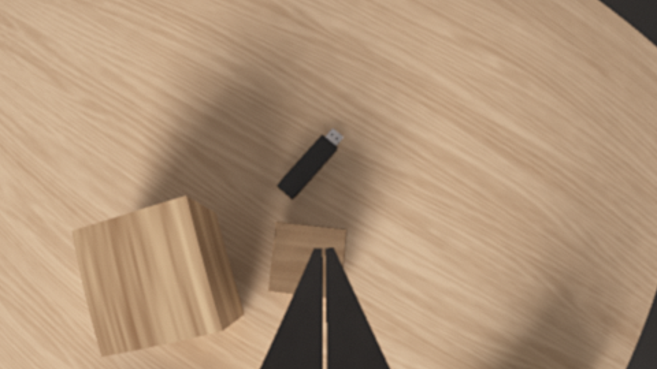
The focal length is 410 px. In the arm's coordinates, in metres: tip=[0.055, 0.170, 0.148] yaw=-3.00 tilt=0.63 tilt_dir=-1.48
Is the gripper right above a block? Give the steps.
Block: pixel (299, 250)
Going straight down, the gripper lands at: (317, 263)
Offset right in the picture ≈ -0.008 m
Offset up in the picture ≈ 0.005 m
Picture right, in the arm's axes = (cos(yaw), sin(yaw)) = (cos(-3.00), sin(-3.00)) = (-0.990, -0.141)
Picture up, in the arm's axes = (-sin(yaw), cos(yaw)) = (0.141, -0.990)
Move = offset right * picture right + offset up * picture up = -0.008 * (-0.990, -0.141) + 0.005 * (0.141, -0.990) = (0.009, -0.004) m
Goal = tip + move = (0.055, 0.170) + (0.009, -0.004) = (0.064, 0.166) m
Length of the move = sqrt(0.009^2 + (-0.004)^2) = 0.010 m
Lined up (within 0.02 m)? 0.010 < 0.02, so yes
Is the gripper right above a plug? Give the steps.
Plug: pixel (310, 164)
Going straight down, the gripper lands at: (317, 263)
Offset right in the picture ≈ -0.003 m
Offset up in the picture ≈ 0.052 m
Picture right, in the arm's axes = (cos(yaw), sin(yaw)) = (cos(-3.00), sin(-3.00)) = (-0.990, -0.141)
Picture up, in the arm's axes = (-sin(yaw), cos(yaw)) = (0.141, -0.990)
Move = offset right * picture right + offset up * picture up = -0.003 * (-0.990, -0.141) + 0.052 * (0.141, -0.990) = (0.010, -0.051) m
Goal = tip + move = (0.055, 0.170) + (0.010, -0.051) = (0.065, 0.119) m
Length of the move = sqrt(0.010^2 + (-0.051)^2) = 0.052 m
Lined up (within 0.02 m)? 0.052 >= 0.02, so no
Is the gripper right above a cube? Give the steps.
Cube: pixel (156, 276)
Going straight down, the gripper lands at: (317, 263)
Offset right in the picture ≈ -0.066 m
Offset up in the picture ≈ -0.007 m
Picture right, in the arm's axes = (cos(yaw), sin(yaw)) = (cos(-3.00), sin(-3.00)) = (-0.990, -0.141)
Picture up, in the arm's axes = (-sin(yaw), cos(yaw)) = (0.141, -0.990)
Move = offset right * picture right + offset up * picture up = -0.066 * (-0.990, -0.141) + (-0.007) * (0.141, -0.990) = (0.064, 0.016) m
Goal = tip + move = (0.055, 0.170) + (0.064, 0.016) = (0.119, 0.186) m
Length of the move = sqrt(0.064^2 + 0.016^2) = 0.066 m
Lined up (within 0.02 m)? 0.066 >= 0.02, so no
